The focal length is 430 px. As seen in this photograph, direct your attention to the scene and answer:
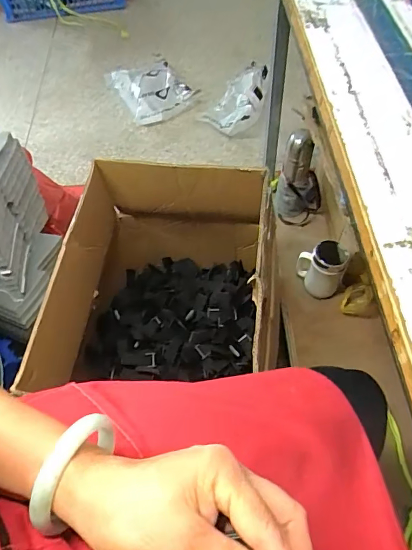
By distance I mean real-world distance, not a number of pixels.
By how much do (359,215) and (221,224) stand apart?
1.824 ft

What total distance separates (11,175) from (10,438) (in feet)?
2.274

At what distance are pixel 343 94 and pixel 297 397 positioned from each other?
0.357 metres

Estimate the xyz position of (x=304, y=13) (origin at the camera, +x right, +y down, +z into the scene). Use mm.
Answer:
(143, -378, 615)

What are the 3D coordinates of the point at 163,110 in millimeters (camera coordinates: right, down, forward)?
(-162, -622, 1609)

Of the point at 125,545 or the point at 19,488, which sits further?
the point at 19,488

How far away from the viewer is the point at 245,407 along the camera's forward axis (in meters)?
0.369

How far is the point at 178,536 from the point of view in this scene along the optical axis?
0.209 m

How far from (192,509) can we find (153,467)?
3.0 cm

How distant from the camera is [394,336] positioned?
1.149 feet

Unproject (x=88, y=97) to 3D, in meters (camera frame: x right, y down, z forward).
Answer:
(-0.475, -0.718, 1.723)

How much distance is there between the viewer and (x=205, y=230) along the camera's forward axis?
0.986 m

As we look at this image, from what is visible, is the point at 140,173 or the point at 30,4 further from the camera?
the point at 30,4

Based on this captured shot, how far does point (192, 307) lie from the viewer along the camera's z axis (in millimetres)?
903

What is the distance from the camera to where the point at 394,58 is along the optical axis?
1.802 feet

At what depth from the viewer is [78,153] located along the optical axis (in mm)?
1534

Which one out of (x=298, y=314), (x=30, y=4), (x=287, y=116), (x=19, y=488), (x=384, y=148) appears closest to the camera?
(x=19, y=488)

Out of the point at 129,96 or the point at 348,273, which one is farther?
the point at 129,96

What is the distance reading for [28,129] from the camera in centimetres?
169.2

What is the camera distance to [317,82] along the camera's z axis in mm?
527

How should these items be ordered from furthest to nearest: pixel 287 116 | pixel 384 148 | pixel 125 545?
pixel 287 116, pixel 384 148, pixel 125 545

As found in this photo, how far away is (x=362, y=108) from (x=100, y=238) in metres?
0.717

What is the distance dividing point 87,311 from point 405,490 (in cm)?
66.7
